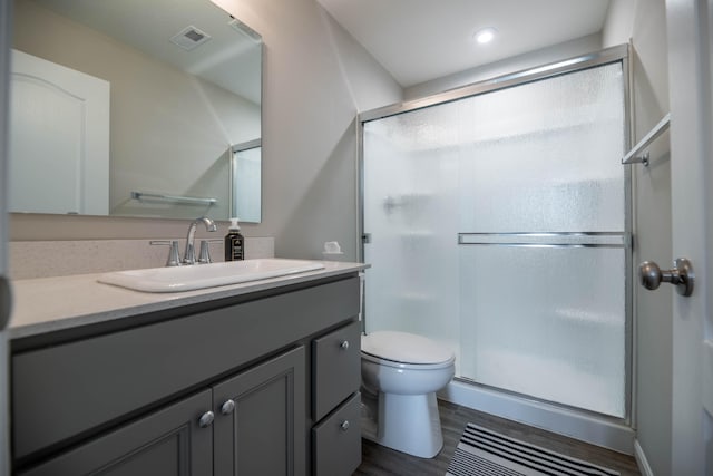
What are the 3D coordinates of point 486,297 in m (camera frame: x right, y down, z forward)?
(0.76, 0.35, 1.73)

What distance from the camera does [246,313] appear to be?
2.34 feet

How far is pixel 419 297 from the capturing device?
195 cm

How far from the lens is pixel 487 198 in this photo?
1.72 m

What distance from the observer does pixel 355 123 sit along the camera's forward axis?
2.14 metres

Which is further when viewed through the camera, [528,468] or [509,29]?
[509,29]

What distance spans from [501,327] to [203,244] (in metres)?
1.60

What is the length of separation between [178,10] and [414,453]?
2.08m

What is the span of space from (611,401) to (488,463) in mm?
696

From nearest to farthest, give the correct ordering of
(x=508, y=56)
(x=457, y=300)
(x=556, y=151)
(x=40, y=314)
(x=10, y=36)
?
(x=10, y=36)
(x=40, y=314)
(x=556, y=151)
(x=457, y=300)
(x=508, y=56)

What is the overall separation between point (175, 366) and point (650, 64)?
6.01ft

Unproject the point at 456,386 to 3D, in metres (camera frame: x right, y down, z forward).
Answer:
(0.60, 0.89, 1.77)

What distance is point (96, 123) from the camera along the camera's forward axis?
90 cm

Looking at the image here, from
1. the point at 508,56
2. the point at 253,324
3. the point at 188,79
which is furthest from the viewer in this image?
the point at 508,56

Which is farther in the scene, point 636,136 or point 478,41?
point 478,41

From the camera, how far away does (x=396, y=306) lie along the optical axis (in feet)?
6.68

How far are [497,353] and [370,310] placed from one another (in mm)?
843

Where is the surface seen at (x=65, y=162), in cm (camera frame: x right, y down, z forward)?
(-83, -22, 84)

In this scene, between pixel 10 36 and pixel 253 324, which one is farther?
pixel 253 324

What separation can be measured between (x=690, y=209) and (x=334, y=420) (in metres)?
1.06

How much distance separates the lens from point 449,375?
133cm

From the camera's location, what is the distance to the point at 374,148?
2146 mm

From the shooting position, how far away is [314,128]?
175cm
